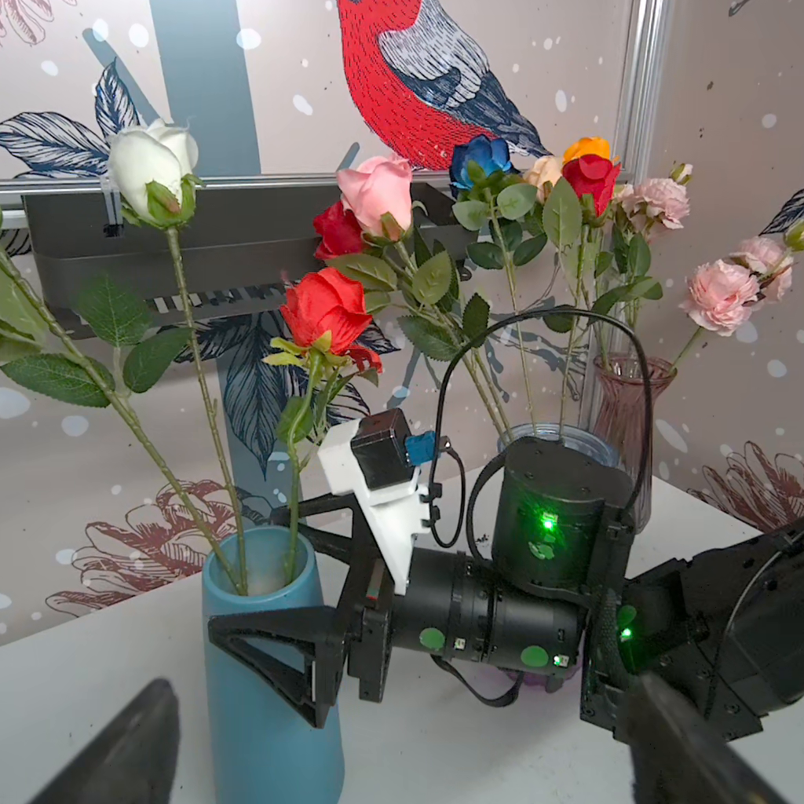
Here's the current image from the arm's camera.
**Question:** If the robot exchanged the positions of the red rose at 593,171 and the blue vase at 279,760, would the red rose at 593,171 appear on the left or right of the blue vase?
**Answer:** left

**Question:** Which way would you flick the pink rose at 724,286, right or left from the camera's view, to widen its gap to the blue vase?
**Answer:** right

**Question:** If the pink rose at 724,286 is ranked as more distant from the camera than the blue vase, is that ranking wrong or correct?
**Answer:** correct

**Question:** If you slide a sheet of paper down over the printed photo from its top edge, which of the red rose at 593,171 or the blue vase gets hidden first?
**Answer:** the red rose

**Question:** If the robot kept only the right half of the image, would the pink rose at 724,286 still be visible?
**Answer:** yes

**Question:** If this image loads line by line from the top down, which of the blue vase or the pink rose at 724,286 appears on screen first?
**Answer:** the pink rose

